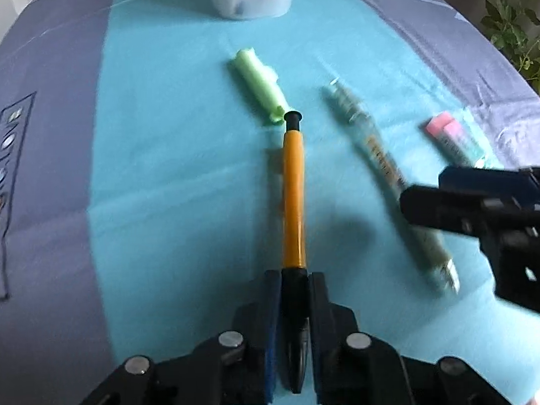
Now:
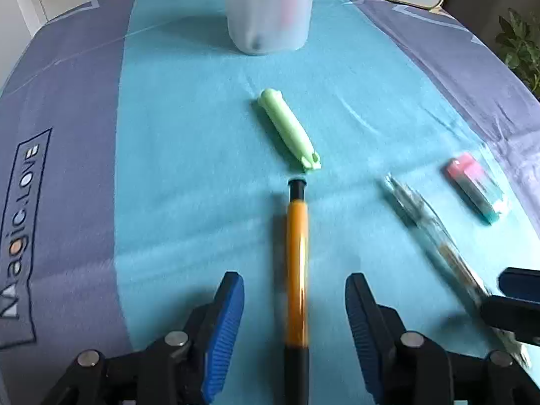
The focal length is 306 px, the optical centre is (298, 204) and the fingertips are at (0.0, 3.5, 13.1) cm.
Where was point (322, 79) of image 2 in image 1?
[302, 42]
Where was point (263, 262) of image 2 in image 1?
[237, 206]
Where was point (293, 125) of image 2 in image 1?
[267, 82]
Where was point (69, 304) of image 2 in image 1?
[43, 255]
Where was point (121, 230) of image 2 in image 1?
[98, 182]
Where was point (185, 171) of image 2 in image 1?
[162, 126]
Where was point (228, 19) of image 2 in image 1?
out of view
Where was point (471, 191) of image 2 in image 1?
[451, 147]
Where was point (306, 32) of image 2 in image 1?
[289, 0]
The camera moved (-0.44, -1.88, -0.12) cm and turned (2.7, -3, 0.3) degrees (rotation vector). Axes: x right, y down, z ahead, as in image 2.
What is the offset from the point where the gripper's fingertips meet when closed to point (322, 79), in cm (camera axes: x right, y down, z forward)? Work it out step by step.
In image 1: (302, 42)
Lens distortion: too large to triangulate
Depth by eye ~ 21.4 cm
Right of the camera ~ 1.8 cm
Down from the camera ~ -9.3 cm
Offset = (right, down, depth) - fingertips = (1.8, -9.3, 21.4) - (0.0, 3.5, 13.1) = (1.8, -12.8, 8.3) cm
Between the fingers? no
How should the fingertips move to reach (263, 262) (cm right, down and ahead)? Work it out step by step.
In image 1: (237, 206)
Lens distortion: small
With the camera's turn undone = (237, 206) rotated by (-2.7, 3, -0.3) degrees = (253, 221)
Shift in y = 221 - 262 = -41 px
Pixels from centre = 221 - 204 = 17 px
Depth = (focal length * move down - pixels from centre * move ahead) / shift = (306 * (-1.88) - 17 * (-0.12)) / (-41) = (-575.28 - (-2.04)) / (-41) = -573.24 / (-41) = 14.0 cm
Right of the camera = (x - centre x) * depth / focal length = (263 - 298) * 14.0 / 306 = -1.6 cm
Down from the camera = (y - centre y) * depth / focal length = (262 - 204) * 14.0 / 306 = 2.7 cm
Offset = (right, down, depth) - fingertips = (-1.6, 2.7, 14.0) - (0.0, 3.5, 13.1) = (-1.6, -0.8, 0.9) cm
Between the fingers? maybe
